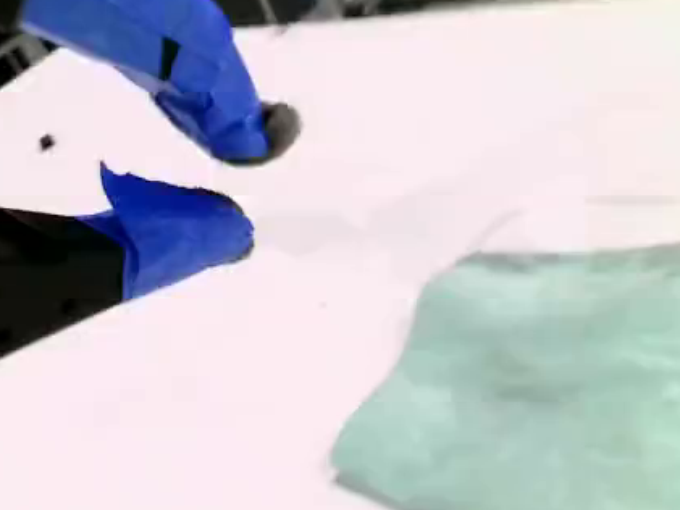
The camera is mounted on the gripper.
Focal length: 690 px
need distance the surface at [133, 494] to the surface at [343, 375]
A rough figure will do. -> 11 cm
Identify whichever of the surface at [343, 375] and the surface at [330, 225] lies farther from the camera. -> The surface at [330, 225]
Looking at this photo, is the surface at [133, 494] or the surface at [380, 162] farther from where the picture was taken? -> The surface at [380, 162]
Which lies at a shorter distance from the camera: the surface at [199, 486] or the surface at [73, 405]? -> The surface at [199, 486]
